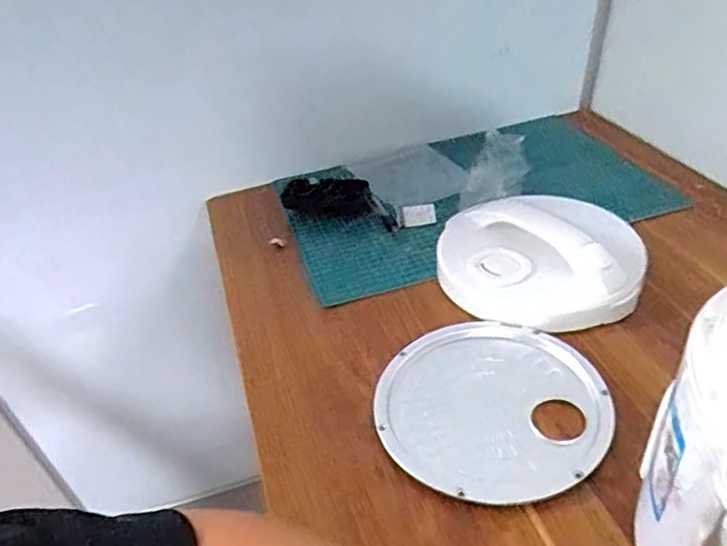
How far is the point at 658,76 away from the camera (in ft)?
3.07

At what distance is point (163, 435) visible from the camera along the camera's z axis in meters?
1.04

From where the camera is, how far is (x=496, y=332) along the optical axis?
557mm

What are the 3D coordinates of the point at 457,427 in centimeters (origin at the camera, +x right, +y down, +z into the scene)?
(7.5, 12.4, 48.6)

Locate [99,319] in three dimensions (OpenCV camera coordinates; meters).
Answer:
(-0.378, 0.067, 0.869)

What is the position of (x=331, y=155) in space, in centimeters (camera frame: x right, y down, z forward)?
(-4.5, -16.4, 85.0)

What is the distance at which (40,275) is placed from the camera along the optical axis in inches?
31.05

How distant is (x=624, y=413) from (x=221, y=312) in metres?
0.60

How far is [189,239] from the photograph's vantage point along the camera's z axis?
2.529 ft

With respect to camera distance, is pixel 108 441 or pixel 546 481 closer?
pixel 546 481

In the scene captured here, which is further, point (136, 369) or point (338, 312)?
point (136, 369)

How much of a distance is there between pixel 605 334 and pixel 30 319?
74.9cm

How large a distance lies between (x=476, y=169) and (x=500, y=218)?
14.5 cm

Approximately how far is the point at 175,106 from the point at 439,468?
0.38 metres

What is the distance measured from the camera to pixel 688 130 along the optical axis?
1.00 metres

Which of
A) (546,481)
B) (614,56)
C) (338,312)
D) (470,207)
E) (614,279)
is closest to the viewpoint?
(546,481)

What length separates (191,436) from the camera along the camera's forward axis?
3.412 ft

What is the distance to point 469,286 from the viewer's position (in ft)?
1.96

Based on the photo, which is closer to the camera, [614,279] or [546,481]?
[546,481]

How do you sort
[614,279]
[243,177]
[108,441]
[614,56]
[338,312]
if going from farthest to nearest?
1. [108,441]
2. [614,56]
3. [243,177]
4. [338,312]
5. [614,279]

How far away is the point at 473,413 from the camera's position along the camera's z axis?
49.8cm

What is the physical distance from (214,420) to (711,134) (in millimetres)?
954

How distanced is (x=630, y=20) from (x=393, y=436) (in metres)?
0.72
